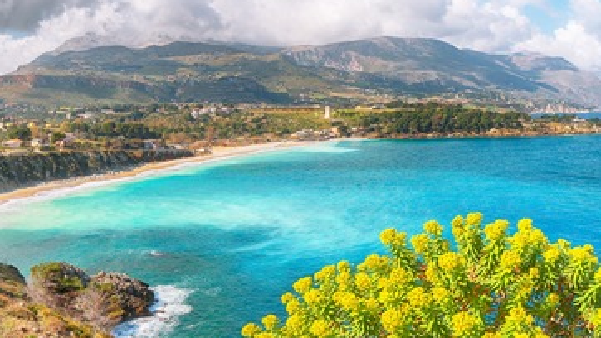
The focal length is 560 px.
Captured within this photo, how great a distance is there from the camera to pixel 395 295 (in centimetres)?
671

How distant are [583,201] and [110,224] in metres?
53.4

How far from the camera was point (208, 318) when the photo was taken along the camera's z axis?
34745 millimetres

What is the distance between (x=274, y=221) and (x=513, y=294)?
56.9 metres

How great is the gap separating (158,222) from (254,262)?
2121 centimetres

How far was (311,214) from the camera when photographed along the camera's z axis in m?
65.3

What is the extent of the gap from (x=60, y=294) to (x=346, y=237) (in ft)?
84.1

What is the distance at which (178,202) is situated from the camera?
7637 centimetres

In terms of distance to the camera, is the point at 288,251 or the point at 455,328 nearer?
the point at 455,328

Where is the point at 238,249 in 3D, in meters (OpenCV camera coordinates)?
(-5.26, 7.31, 52.03)

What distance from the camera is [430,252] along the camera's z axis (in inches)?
299

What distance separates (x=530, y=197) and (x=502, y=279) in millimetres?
66269

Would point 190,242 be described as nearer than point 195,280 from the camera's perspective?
No

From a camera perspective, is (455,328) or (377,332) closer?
(455,328)

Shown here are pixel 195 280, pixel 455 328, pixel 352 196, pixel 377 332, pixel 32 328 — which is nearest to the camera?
pixel 455 328

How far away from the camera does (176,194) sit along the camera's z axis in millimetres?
82893

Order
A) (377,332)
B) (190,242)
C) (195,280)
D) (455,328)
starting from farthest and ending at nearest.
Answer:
(190,242) > (195,280) > (377,332) > (455,328)

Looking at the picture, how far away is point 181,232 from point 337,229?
15.8 metres

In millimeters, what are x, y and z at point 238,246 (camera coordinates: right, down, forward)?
(-5374, 7170, 53221)

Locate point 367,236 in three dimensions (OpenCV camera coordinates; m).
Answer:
(6.72, 6.47, 53.61)

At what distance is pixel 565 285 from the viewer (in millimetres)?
6584

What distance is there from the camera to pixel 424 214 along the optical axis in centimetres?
6161

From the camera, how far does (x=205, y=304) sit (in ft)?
123
